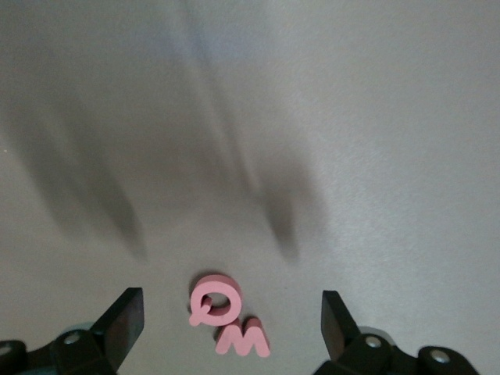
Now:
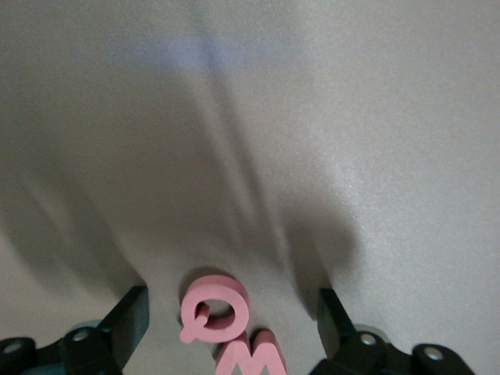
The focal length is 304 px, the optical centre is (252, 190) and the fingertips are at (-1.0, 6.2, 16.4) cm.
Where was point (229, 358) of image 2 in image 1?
[226, 339]
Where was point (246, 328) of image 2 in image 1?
[239, 315]
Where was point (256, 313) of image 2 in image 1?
[247, 304]
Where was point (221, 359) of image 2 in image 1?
[220, 339]
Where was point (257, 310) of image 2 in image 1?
[247, 302]
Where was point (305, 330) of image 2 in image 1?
[285, 317]
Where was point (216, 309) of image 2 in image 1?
[216, 300]
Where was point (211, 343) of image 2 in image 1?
[212, 326]
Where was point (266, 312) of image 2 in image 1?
[254, 303]
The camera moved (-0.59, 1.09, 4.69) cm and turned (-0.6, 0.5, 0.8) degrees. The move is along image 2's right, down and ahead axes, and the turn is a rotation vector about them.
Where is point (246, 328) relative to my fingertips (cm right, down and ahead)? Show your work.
In image 1: (239, 315)
Lens distortion: small, but the parallax is too slight for a reliable depth
Estimated depth ≈ 14.8 cm
Right of the camera = (x - centre x) × depth / focal length = (246 - 252) × 14.8 / 304 = -0.3 cm
Down from the camera = (y - centre y) × depth / focal length = (328 - 190) × 14.8 / 304 = 6.7 cm
Offset = (right, down, depth) - fingertips = (-0.3, 6.7, 14.8) - (-1.0, 6.2, 16.4) = (0.7, 0.5, -1.6) cm
Is that point where the fingertips would close? yes
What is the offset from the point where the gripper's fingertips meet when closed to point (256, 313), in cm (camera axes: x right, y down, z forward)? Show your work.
In image 1: (247, 304)
Lens distortion: small
With the camera's turn undone = (247, 304) rotated by (0.6, -0.5, -0.8) degrees = (246, 300)
Disparity in y = 300 - 313 = -13 px
Pixels from centre = 300 - 190 = 110 px
Depth = (focal length × move down - pixels from centre × move ahead) / disparity = (304 × 1.09 - 110 × 4.69) / (-13) = (331.36 - 515.9) / (-13) = -184.54 / (-13) = 14.2 cm
Right of the camera = (x - centre x) × depth / focal length = (256 - 252) × 14.2 / 304 = 0.2 cm
Down from the camera = (y - centre y) × depth / focal length = (313 - 190) × 14.2 / 304 = 5.7 cm
Offset = (right, down, depth) - fingertips = (0.2, 5.7, 14.2) - (-1.0, 6.2, 16.4) = (1.2, -0.5, -2.2) cm
Is that point where the fingertips would close? yes
